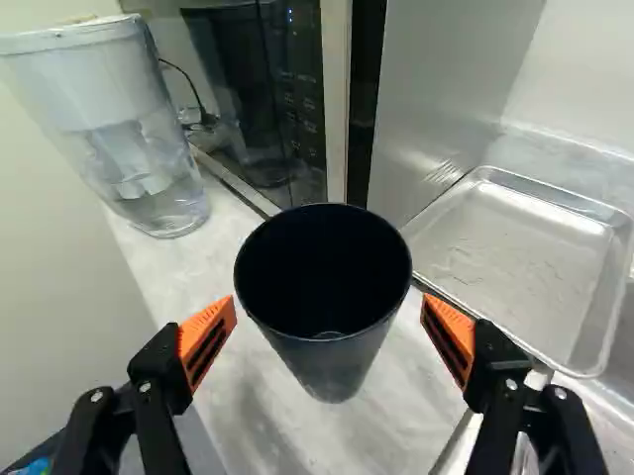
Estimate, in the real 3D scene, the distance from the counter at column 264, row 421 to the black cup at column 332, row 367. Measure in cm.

14.1

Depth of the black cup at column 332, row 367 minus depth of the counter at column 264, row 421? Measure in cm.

-8.8

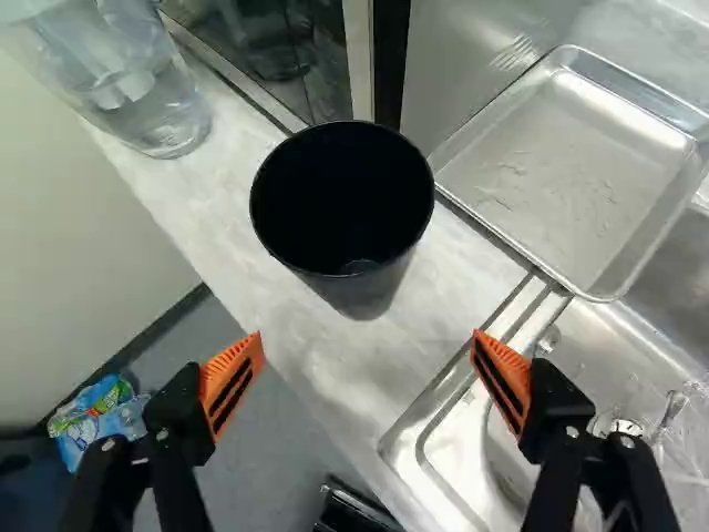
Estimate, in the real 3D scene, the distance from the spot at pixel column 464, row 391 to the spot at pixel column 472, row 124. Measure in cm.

29.9

